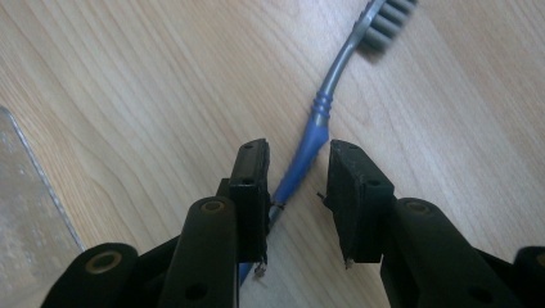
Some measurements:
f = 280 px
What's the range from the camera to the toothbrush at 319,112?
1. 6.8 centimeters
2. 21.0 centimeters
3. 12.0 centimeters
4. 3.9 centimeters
3
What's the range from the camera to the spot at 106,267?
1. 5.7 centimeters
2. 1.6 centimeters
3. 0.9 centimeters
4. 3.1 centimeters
1
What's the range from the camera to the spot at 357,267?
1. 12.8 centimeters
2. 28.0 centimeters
1
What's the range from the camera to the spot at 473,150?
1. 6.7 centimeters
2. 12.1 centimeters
2
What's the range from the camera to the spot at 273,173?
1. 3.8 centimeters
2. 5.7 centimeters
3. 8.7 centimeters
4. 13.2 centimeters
4
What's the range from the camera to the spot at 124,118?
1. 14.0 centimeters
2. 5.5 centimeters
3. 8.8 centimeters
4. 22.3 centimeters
1
